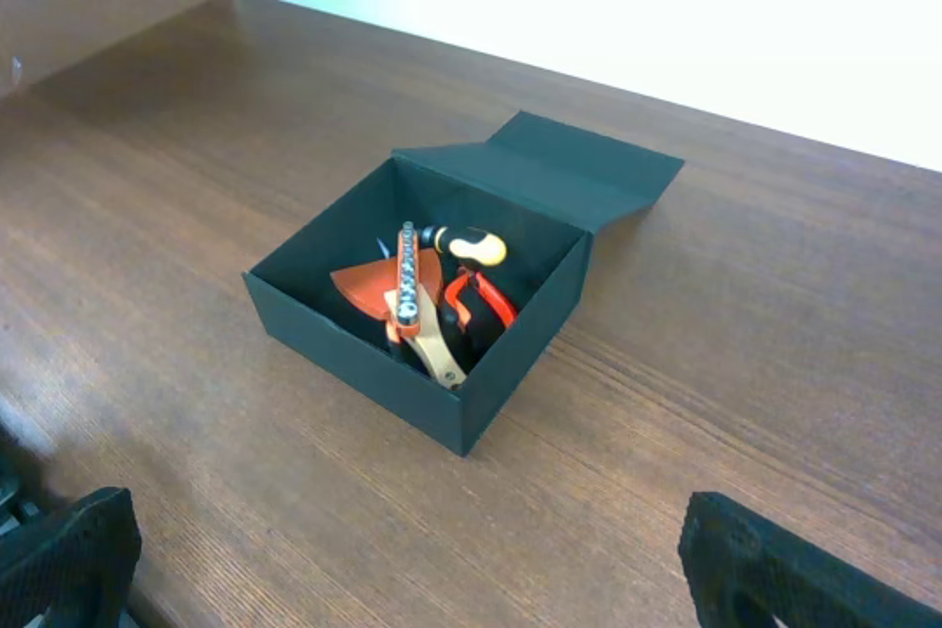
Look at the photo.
the screwdriver seen at x=473, y=245 offset from fingertips along pointing direction - 40 centimetres
side offset from the gripper to the screwdriver seen at x=473, y=245 - Right 5 centimetres
